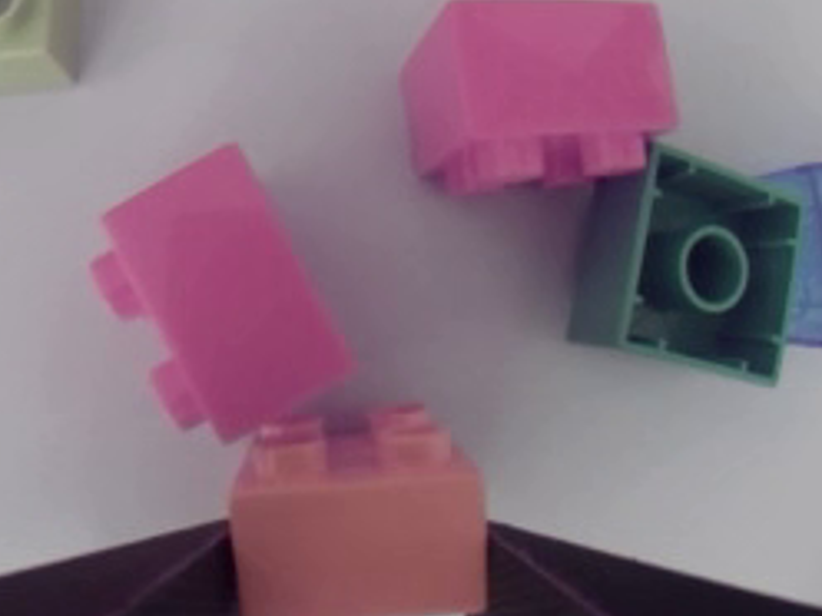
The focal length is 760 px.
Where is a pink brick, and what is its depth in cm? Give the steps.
Pixel: (203, 273)
Edge pixels: (151, 186), (277, 415)
Apparent size = sqrt((277 - 151)**2 + (415 - 186)**2) = 261 px
Real size ~ 3.1 cm
Distance from the camera = focal length * real size / apparent size = 760 * 3.1 / 261 = 9.0 cm
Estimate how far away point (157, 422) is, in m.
0.117
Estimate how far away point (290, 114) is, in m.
0.118
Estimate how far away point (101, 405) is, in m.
0.116
